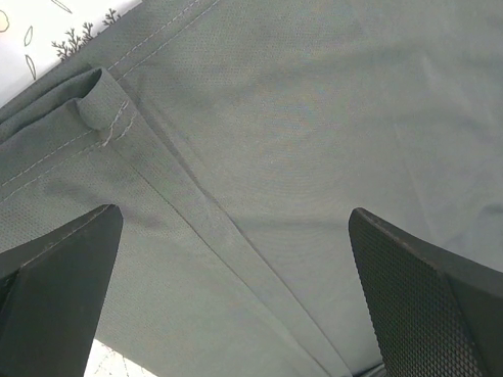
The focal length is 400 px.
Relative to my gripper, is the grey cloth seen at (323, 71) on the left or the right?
right
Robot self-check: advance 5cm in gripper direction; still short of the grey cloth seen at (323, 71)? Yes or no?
yes
